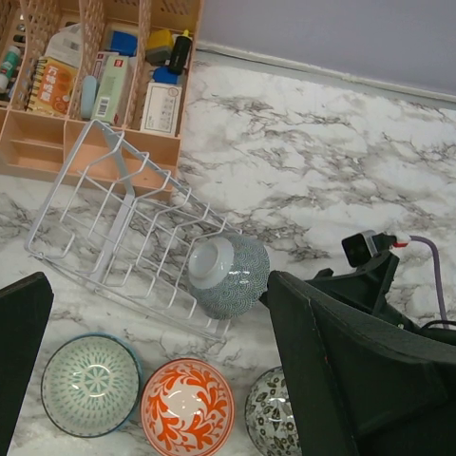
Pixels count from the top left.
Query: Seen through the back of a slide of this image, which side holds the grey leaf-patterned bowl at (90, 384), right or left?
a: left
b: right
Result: b
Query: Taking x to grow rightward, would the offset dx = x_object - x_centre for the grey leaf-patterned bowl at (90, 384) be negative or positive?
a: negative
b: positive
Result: a
